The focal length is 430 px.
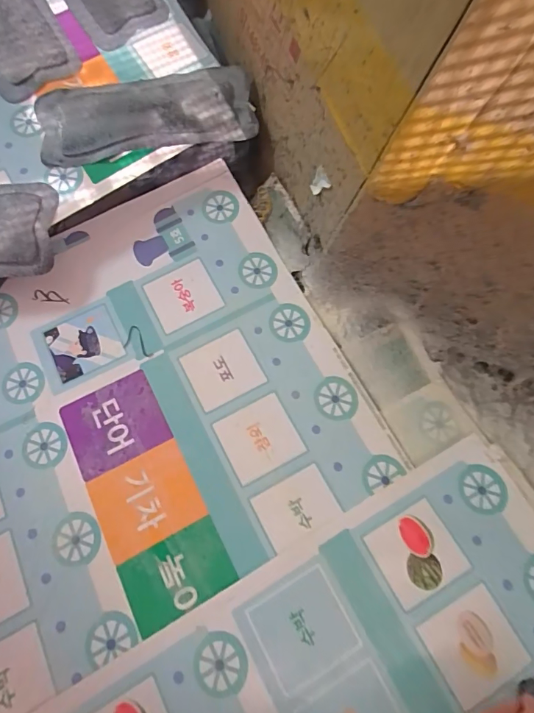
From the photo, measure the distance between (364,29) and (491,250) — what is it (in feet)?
0.593

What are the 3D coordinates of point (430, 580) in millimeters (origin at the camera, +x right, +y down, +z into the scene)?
(125, 174, 394)

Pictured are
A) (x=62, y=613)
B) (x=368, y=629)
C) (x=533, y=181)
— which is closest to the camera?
(x=533, y=181)

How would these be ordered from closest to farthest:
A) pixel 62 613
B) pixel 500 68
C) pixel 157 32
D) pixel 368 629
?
pixel 500 68, pixel 62 613, pixel 368 629, pixel 157 32

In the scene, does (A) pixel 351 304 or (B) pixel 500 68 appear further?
(A) pixel 351 304

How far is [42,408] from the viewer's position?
0.385 metres

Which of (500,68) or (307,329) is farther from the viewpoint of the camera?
(307,329)

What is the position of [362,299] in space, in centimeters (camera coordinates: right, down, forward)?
(8.9, -6.0, 43.3)

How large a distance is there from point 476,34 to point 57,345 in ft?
1.296

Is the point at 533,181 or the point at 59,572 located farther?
the point at 59,572

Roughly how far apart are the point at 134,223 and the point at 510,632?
490mm

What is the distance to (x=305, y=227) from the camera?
1.383ft

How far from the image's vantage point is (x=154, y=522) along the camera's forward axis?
376mm

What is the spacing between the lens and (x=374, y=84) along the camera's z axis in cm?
28.1

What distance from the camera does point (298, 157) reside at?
407 mm

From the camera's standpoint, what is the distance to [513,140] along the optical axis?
0.833 ft

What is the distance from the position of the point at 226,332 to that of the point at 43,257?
198mm

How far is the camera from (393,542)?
39.8 cm

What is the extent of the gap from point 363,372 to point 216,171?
0.271 m

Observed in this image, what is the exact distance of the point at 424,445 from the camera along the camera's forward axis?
0.430m

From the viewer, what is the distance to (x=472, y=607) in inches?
15.57

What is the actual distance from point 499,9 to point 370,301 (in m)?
0.260

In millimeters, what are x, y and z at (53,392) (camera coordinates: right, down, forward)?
(-207, 32, 391)
